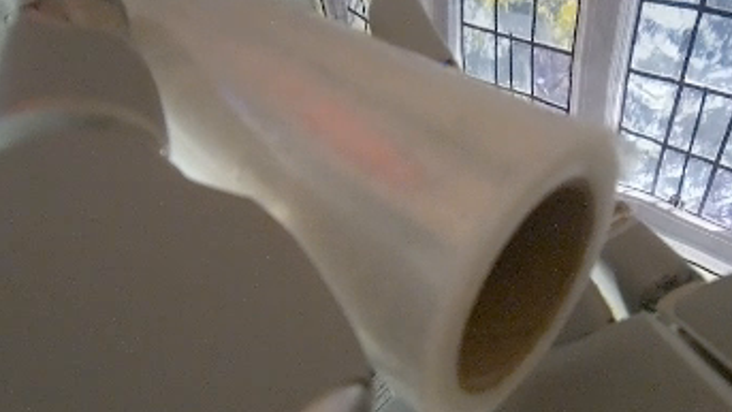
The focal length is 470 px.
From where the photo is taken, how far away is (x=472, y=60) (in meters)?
0.641

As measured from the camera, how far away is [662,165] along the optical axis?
1.589 feet

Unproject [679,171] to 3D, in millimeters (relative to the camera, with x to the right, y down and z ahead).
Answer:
(344, -35, 472)

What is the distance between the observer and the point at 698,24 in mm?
400

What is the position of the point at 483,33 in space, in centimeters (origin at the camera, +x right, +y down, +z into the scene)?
(15.4, -20.3, 60.5)

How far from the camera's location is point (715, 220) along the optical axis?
0.463m

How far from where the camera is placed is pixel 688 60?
42.1cm

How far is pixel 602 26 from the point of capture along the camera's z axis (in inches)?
18.64

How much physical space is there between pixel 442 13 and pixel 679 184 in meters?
0.364

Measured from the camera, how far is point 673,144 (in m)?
0.466

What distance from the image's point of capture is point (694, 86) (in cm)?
42.4

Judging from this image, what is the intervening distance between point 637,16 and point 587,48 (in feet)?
0.203

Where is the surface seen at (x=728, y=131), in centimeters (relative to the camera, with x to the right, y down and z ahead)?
(35.5, -6.8, 41.7)

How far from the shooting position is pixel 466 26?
623 mm
